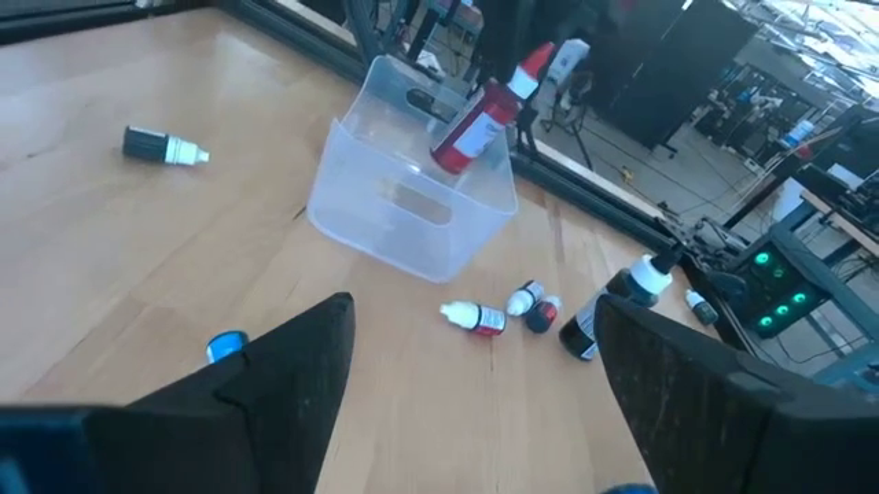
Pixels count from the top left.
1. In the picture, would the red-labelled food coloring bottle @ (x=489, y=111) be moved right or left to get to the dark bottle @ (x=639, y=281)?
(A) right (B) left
A
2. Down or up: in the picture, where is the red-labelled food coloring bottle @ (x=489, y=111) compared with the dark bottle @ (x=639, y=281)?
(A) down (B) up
B
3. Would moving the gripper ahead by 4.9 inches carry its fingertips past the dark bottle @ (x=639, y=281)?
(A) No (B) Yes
A
